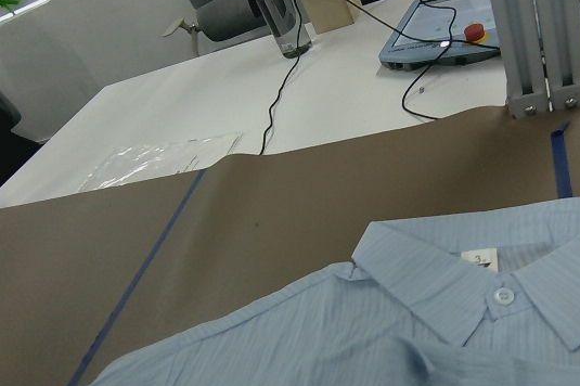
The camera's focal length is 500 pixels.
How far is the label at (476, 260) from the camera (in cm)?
33.3
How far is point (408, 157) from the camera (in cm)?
47.7
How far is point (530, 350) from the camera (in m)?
0.292
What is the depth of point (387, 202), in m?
0.440
